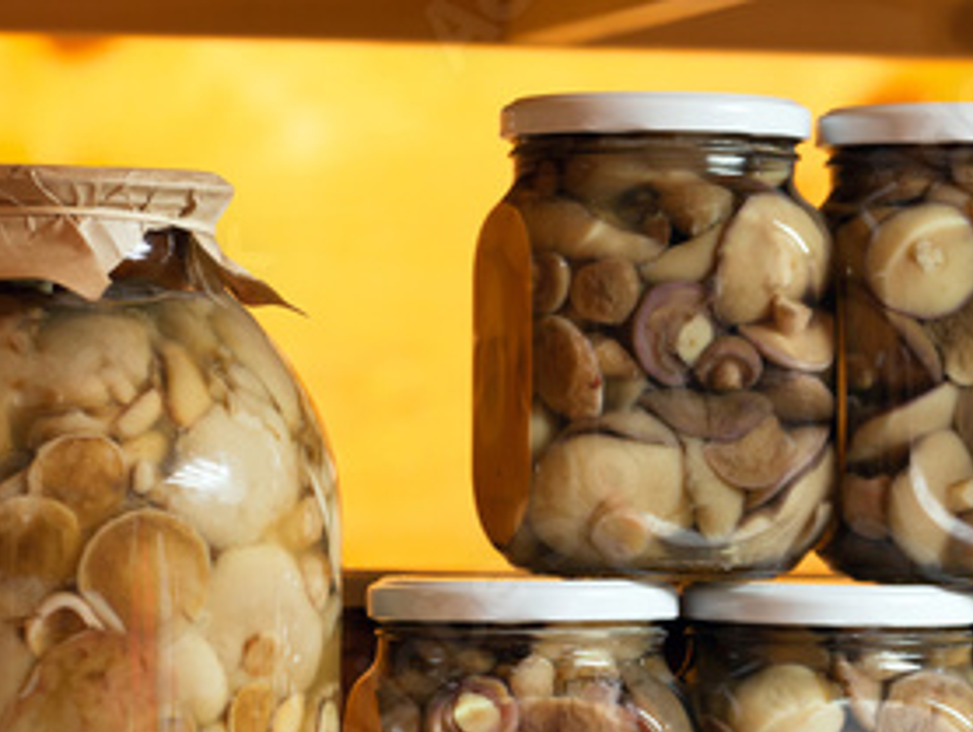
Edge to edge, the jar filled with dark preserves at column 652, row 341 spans 10.0 cm.
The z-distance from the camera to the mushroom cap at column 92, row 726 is 91.7 cm.
